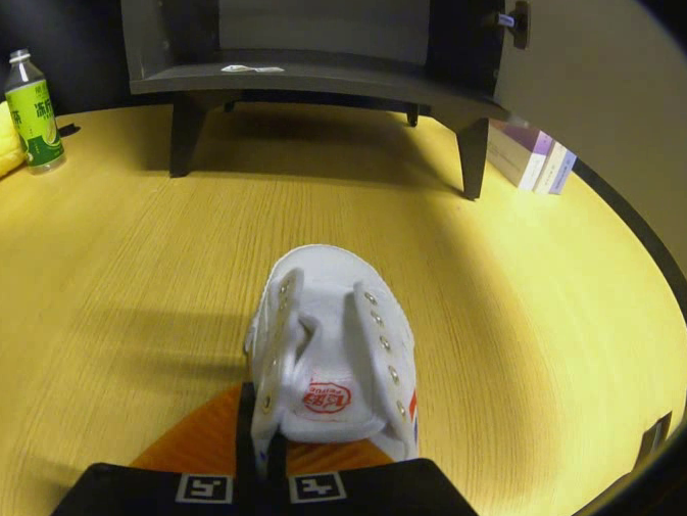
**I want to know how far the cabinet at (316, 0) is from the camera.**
about 37.2 cm

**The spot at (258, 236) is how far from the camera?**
about 27.9 cm

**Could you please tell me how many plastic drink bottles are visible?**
There is one plastic drink bottle visible.

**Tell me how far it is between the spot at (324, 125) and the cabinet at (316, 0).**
about 25.0 cm

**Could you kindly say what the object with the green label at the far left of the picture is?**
A plastic drink bottle.

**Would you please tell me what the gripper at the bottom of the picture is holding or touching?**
The gripper is at the heel end of a white shoe.

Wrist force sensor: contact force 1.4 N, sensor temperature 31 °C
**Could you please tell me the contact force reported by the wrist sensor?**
1.4 N

